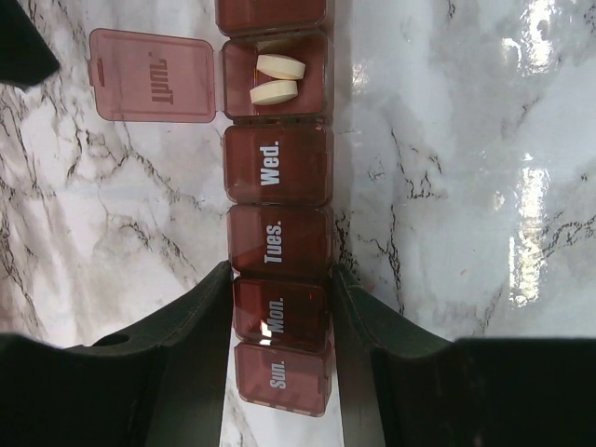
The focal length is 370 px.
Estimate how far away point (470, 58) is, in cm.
12.2
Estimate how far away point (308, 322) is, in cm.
13.6
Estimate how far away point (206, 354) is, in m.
0.102
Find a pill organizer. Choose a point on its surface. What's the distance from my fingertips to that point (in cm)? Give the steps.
Where the fingertips would meet: at (284, 274), depth ≈ 14.9 cm
Pill organizer: at (282, 379), depth ≈ 14.5 cm
Ahead = object depth - fingertip depth = 14.5 - 14.9 = -0.4 cm
Right of the fingertips ≈ -0.1 cm
Down from the fingertips ≈ 4.2 cm
Straight-line distance = √(ahead² + right² + down²) = √((-0.4)² + (-0.1)² + 4.2²) = 4.2 cm
